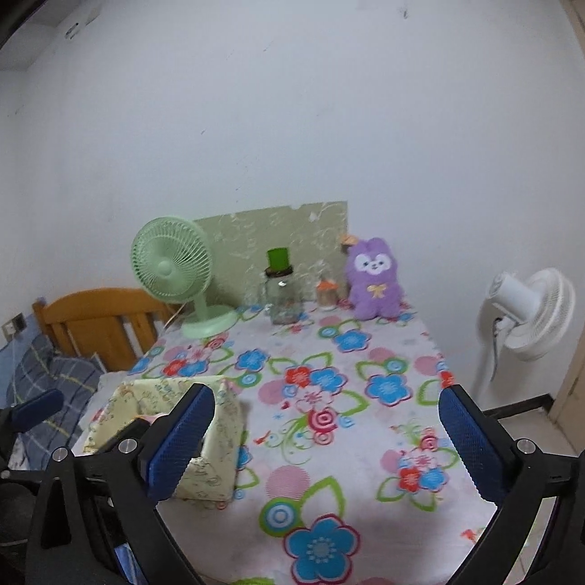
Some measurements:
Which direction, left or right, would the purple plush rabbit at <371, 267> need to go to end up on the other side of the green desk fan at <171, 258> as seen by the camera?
left
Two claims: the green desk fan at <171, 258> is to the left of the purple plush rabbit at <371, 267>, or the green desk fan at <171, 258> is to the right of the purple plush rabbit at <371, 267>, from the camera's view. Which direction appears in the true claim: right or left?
left
